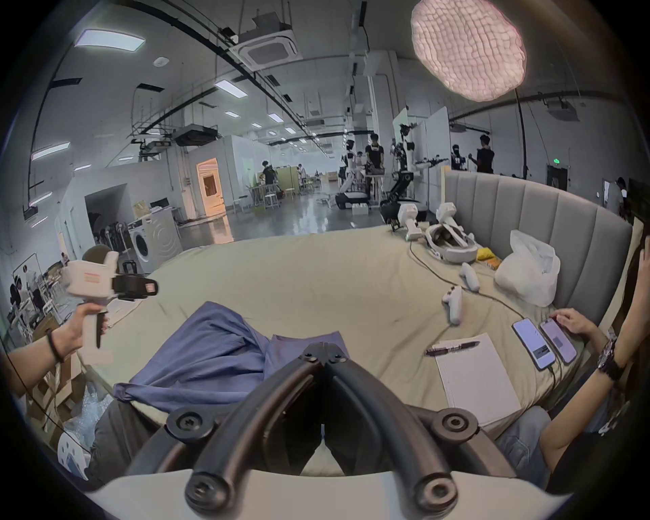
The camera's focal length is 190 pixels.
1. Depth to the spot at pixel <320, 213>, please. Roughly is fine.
4.10 meters
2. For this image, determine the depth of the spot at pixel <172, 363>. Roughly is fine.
0.34 meters
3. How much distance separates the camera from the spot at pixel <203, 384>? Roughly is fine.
0.30 meters
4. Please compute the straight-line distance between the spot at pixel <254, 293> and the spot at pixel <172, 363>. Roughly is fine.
0.36 meters
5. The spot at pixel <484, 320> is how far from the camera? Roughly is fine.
0.38 meters
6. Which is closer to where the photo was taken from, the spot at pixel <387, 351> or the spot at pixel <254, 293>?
the spot at pixel <387, 351>
